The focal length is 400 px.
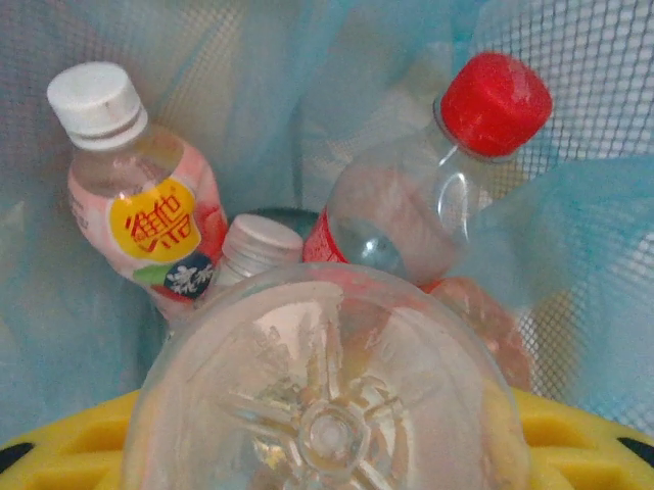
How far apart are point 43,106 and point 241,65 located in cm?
8.3

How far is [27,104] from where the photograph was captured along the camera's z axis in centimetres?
15.1

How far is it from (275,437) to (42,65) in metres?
0.16

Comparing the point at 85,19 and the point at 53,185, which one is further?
the point at 53,185

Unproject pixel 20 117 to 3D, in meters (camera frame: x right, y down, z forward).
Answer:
(-0.115, -0.049, 0.152)

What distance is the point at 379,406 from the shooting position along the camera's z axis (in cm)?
6.7

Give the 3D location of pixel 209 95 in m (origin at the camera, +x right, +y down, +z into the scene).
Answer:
(-0.054, -0.073, 0.194)

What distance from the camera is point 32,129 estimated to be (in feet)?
0.52

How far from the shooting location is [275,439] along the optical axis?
64 mm

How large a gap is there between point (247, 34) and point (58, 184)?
4.21 inches

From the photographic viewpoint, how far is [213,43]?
17.3 centimetres

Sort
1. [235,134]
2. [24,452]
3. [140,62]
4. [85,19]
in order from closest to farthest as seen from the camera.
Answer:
1. [24,452]
2. [85,19]
3. [140,62]
4. [235,134]

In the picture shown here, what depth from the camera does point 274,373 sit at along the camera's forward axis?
2.70 inches

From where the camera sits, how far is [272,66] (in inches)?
7.50

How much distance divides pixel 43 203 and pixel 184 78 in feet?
0.27

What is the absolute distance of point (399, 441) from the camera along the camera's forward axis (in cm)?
6.5

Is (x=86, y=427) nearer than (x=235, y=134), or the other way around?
(x=86, y=427)

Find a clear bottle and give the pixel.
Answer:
[327, 388]
